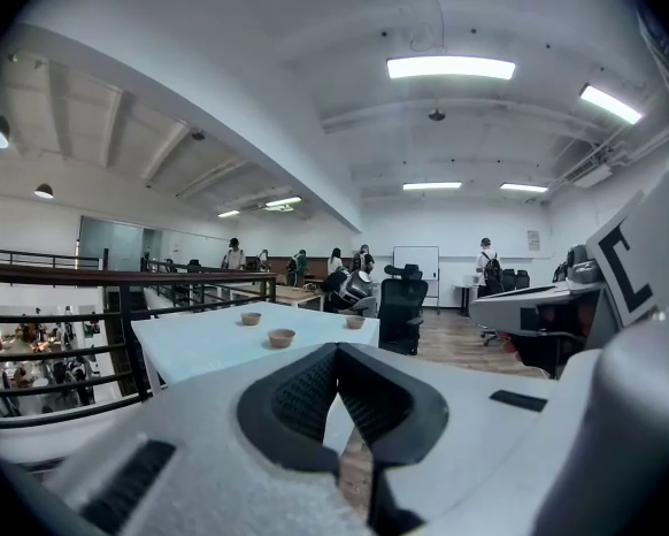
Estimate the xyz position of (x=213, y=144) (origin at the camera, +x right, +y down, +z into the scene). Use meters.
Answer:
(-2.578, -2.615, 2.750)

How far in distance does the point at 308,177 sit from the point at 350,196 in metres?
1.87

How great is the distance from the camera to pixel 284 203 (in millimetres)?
4391

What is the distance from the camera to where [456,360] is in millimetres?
1732

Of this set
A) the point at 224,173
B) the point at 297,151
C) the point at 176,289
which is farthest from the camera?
the point at 224,173

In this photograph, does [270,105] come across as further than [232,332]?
Yes

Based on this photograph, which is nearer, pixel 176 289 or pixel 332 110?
pixel 332 110

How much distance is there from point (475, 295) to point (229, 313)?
5.02m

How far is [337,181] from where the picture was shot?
3045mm

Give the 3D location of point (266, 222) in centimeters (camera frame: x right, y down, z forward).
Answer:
(-246.6, -163.2, 589.8)

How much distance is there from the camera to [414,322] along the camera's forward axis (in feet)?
3.92

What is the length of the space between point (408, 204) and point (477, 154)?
7.016 ft

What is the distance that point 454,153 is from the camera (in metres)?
2.67

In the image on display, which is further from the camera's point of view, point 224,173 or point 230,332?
point 224,173

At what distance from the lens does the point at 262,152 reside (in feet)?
4.37

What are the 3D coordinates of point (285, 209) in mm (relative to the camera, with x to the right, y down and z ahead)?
(-1413, -1678, 4765)

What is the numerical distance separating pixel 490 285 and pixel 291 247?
207.10 inches

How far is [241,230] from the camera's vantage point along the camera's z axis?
619.8 cm

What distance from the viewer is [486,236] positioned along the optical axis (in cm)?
370.4

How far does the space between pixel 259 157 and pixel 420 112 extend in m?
2.45

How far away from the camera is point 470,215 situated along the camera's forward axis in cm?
384.9

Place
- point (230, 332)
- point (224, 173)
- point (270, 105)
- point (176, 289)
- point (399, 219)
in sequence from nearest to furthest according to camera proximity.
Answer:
1. point (230, 332)
2. point (270, 105)
3. point (176, 289)
4. point (224, 173)
5. point (399, 219)

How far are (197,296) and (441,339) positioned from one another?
4.43m
